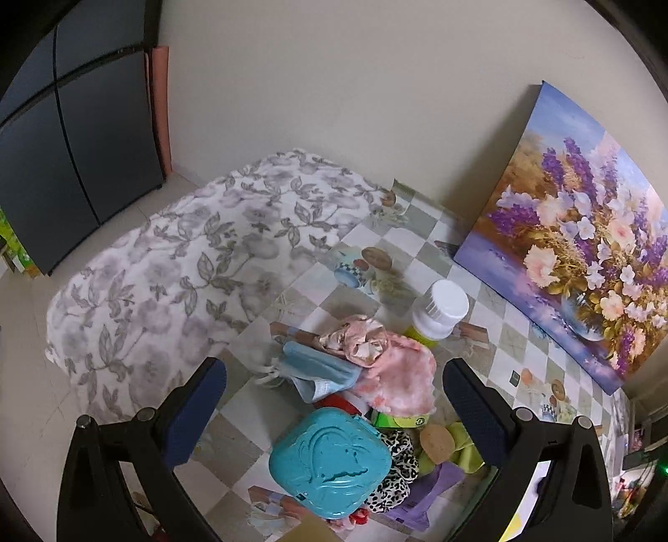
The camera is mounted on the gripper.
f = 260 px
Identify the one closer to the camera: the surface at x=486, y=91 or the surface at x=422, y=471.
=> The surface at x=422, y=471
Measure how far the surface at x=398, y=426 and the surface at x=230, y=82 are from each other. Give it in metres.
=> 0.988 m
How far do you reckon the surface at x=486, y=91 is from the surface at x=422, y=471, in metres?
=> 0.592 m
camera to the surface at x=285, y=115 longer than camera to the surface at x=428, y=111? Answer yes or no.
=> Yes
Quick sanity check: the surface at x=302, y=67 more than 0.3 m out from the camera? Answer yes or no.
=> Yes
